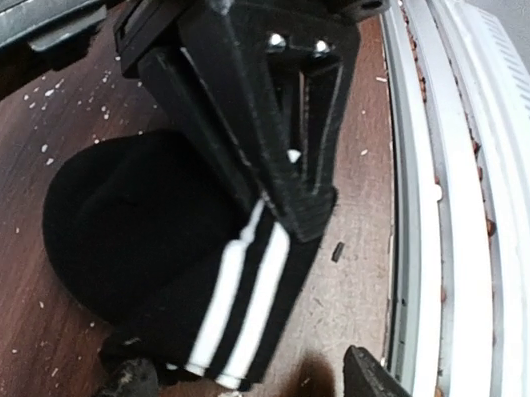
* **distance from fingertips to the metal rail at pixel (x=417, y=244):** 87 millimeters
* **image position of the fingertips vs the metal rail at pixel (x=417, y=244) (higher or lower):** lower
